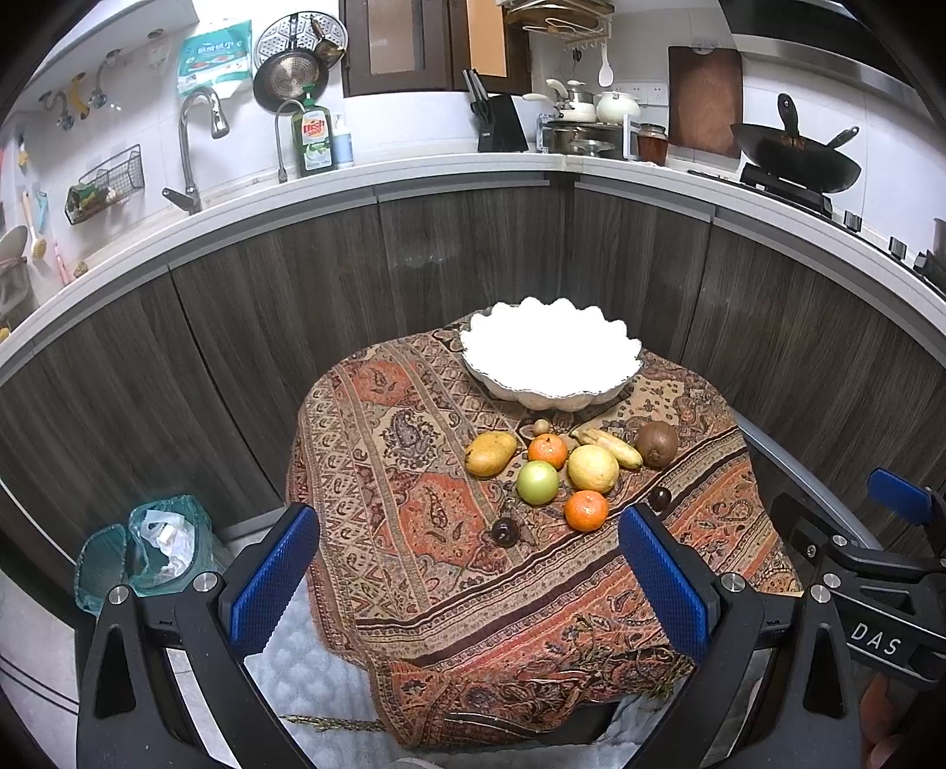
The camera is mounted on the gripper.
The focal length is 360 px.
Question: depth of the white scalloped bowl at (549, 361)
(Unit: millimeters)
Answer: 610 millimeters.

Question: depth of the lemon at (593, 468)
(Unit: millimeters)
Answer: 374 millimeters.

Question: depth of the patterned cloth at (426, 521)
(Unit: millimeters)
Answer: 377 millimeters.

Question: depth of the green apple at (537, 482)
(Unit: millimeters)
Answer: 378 millimeters.

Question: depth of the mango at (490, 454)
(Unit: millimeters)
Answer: 415 millimeters.

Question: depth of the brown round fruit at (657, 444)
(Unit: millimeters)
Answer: 399 millimeters.

